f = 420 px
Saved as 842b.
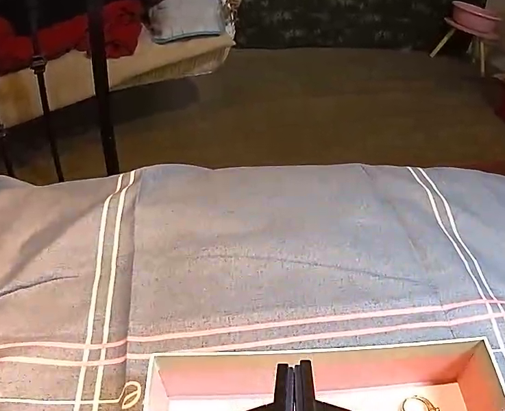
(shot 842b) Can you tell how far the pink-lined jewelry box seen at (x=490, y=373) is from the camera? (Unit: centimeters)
Somewhere near 20.5 centimeters.
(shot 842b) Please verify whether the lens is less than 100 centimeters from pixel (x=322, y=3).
No.
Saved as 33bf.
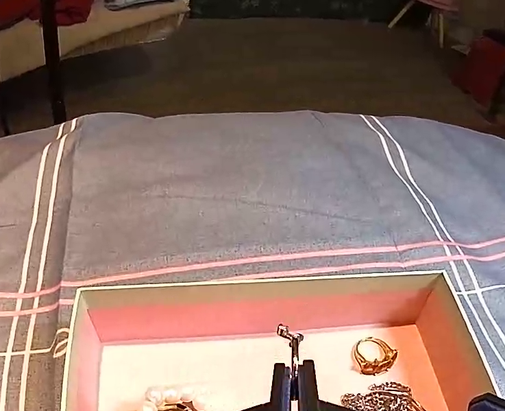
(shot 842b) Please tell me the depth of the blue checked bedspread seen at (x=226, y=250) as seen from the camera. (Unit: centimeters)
The camera is 34.0 centimeters from the blue checked bedspread seen at (x=226, y=250).
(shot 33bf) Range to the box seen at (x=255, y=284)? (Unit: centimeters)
Approximately 20.5 centimeters.
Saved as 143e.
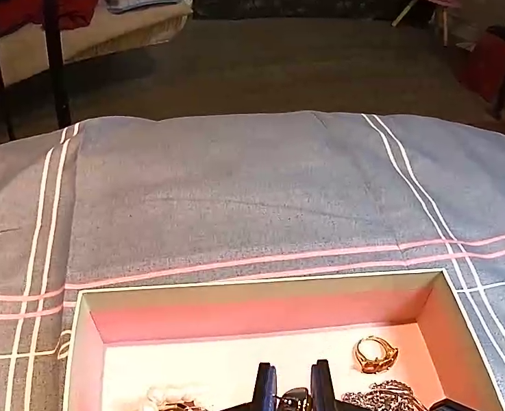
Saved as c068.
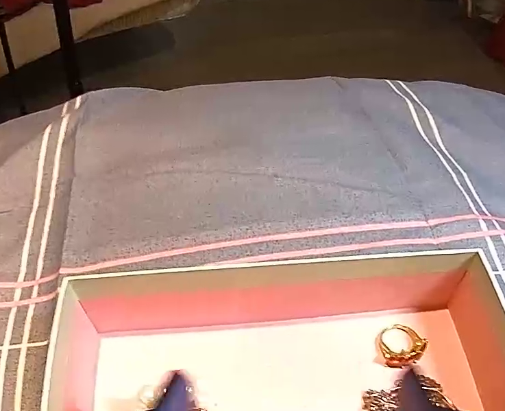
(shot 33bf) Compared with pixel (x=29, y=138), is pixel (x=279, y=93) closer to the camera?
No.
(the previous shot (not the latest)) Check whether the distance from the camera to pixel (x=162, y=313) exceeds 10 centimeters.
Yes.
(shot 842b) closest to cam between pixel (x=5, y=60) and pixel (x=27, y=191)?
Pixel (x=27, y=191).
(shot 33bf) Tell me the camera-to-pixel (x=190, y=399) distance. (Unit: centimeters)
Its depth is about 18.8 centimeters.
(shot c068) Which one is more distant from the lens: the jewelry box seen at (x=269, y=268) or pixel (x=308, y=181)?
That's pixel (x=308, y=181).
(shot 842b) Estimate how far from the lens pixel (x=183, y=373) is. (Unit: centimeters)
It's roughly 22.5 centimeters from the lens.
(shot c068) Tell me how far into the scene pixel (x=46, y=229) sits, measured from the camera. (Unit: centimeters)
The camera is 26.5 centimeters from pixel (x=46, y=229).
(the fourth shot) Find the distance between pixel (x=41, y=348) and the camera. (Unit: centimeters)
Its depth is about 20.5 centimeters.
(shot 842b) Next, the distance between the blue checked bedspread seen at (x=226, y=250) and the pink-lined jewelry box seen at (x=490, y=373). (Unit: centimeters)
The distance is about 21.9 centimeters.
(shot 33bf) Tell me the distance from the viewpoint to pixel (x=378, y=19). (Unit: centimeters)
Close to 263.3 centimeters.
